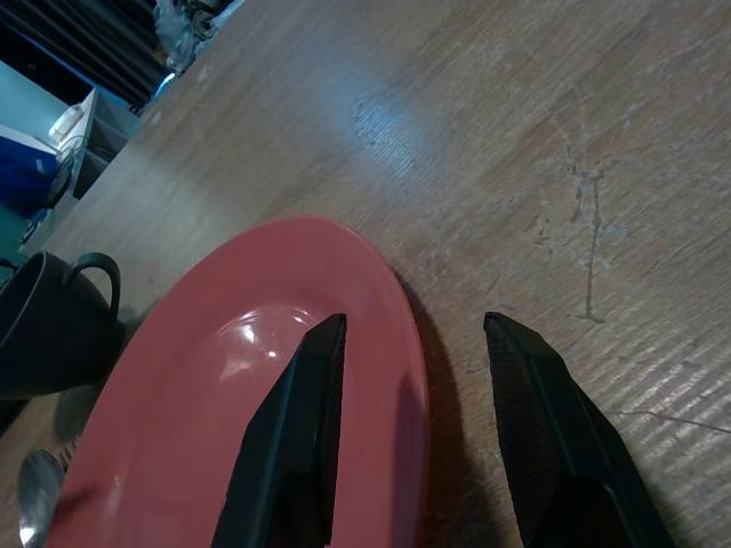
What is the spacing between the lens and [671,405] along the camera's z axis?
0.319ft

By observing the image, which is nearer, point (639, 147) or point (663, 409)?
point (663, 409)

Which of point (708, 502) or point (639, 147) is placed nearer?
point (708, 502)

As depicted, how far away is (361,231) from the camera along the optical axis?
191mm

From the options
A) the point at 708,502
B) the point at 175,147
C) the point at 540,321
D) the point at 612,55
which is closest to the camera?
the point at 708,502

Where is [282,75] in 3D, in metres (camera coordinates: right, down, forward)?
(-0.063, -0.148, 0.348)

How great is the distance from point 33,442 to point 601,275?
0.371m

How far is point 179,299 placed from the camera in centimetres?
23.6

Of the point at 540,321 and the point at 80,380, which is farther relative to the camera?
the point at 80,380

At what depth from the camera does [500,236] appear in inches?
5.67

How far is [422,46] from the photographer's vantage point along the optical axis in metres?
0.233

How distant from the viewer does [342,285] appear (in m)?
0.166

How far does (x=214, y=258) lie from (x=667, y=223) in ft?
0.615

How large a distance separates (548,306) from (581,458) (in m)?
0.062

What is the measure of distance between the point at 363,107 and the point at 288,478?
211 millimetres

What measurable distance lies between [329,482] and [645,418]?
0.226 ft

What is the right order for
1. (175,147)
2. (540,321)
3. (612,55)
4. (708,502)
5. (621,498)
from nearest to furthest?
(621,498)
(708,502)
(540,321)
(612,55)
(175,147)

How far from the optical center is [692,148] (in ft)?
0.392

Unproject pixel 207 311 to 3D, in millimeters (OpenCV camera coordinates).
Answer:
(-77, 18, 227)

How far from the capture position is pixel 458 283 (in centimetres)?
14.5

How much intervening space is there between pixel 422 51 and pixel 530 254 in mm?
144

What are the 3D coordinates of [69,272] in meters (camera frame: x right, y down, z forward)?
(-0.176, -0.001, 0.276)

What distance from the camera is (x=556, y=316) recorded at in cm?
12.1
